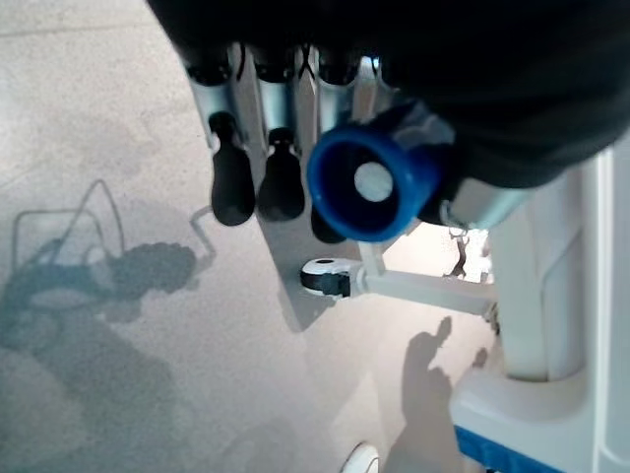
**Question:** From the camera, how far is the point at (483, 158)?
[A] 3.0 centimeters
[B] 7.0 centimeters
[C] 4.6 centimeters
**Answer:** [B]

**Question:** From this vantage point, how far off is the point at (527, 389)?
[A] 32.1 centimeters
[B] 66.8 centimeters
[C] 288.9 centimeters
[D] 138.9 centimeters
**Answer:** [A]

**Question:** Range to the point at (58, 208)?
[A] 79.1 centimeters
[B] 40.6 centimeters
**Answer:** [B]

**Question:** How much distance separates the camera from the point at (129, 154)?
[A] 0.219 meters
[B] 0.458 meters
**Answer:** [B]

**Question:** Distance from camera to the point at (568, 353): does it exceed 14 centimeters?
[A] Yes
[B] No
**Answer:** [A]

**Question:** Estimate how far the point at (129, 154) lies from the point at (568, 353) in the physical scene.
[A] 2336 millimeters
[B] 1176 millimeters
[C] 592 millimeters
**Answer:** [C]

